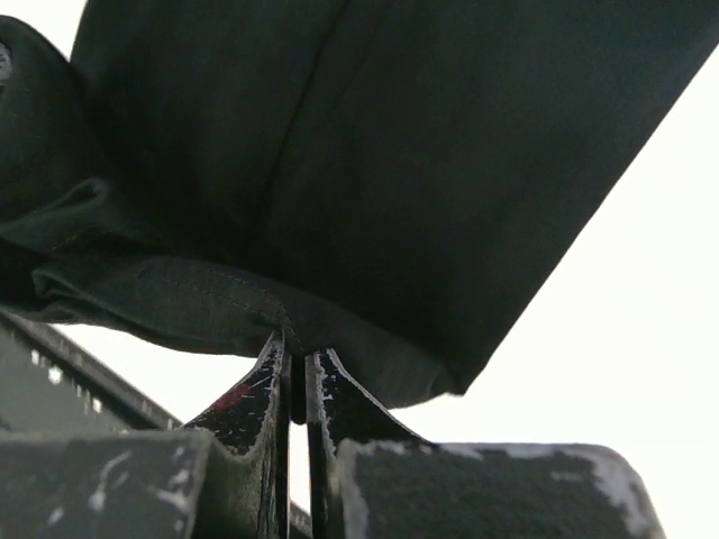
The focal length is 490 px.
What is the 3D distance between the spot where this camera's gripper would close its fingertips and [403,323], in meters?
0.08

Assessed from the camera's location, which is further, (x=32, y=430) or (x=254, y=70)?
(x=32, y=430)

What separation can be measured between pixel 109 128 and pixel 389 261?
155mm

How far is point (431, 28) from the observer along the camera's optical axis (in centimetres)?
19.3

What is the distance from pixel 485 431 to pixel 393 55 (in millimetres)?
162

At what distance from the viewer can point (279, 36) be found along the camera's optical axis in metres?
0.21

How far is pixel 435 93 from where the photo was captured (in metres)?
0.20

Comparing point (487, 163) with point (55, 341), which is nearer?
point (487, 163)

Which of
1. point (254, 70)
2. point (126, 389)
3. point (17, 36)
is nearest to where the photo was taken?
point (17, 36)

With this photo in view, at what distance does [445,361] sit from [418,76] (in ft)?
0.39

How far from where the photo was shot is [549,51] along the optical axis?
0.18 meters

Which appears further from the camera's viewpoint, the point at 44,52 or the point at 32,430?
the point at 32,430

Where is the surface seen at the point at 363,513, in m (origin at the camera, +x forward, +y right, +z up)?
(0.031, 0.000, -0.016)

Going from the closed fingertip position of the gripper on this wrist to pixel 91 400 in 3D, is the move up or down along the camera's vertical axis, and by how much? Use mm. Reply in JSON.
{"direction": "down", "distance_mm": 57}

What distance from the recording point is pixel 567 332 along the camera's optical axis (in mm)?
198

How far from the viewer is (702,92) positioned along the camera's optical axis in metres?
0.18

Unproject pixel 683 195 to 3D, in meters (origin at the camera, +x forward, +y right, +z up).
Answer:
(0.181, 0.114, 0.026)

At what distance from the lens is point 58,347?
0.28 m

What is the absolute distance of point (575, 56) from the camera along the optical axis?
0.598ft

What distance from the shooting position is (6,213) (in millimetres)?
173

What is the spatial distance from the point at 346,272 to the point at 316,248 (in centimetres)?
1.8

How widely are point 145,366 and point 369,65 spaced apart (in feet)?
0.64

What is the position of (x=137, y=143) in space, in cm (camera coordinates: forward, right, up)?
(23.2, -11.1, 6.3)

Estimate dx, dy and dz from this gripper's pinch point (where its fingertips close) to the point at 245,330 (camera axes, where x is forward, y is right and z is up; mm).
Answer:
(7, -19, 2)

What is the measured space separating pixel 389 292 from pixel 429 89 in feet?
0.28

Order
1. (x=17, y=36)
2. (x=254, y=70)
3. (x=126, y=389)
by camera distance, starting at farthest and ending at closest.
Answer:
1. (x=126, y=389)
2. (x=254, y=70)
3. (x=17, y=36)

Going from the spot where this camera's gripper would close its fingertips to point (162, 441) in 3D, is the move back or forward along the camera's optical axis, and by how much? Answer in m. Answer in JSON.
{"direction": "back", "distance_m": 0.115}
